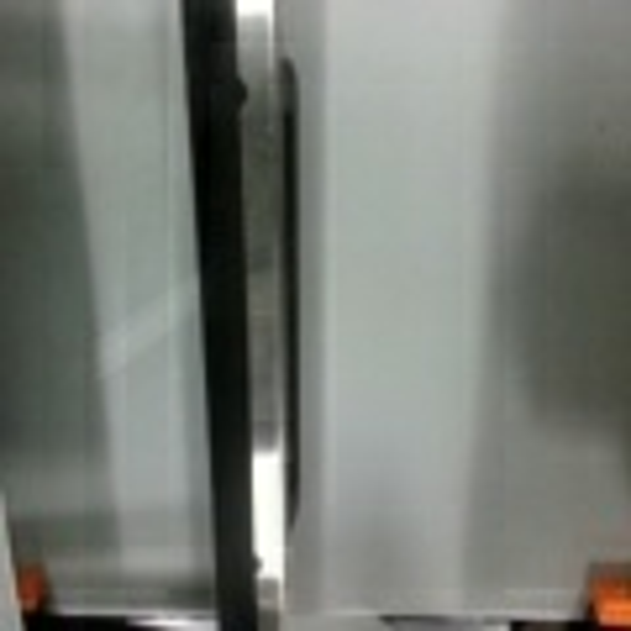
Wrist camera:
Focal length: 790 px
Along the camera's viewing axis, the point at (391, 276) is 0.325 m out.
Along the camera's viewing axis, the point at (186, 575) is 0.367 m out.
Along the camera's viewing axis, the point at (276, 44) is 0.245 m out.
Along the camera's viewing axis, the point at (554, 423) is 0.348 m out.
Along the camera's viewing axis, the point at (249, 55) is 0.243 m out.
